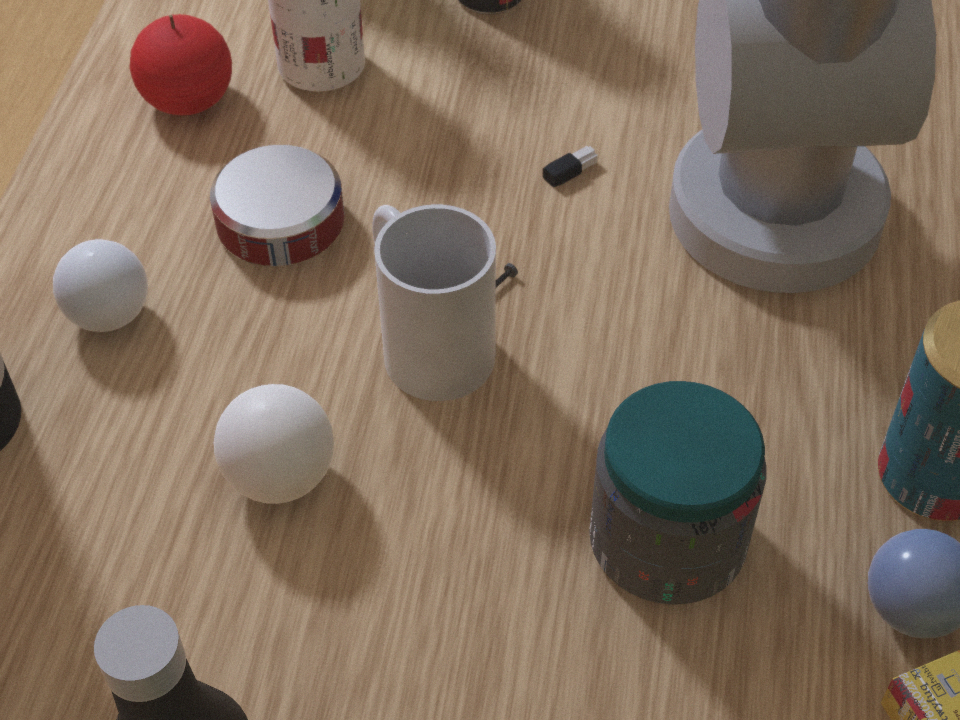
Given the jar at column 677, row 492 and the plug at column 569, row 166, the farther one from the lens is the plug.
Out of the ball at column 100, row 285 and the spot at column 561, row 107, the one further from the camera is the spot at column 561, row 107.
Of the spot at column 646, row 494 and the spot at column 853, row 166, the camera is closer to the spot at column 646, row 494.
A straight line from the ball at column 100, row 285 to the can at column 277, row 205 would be five inches long.
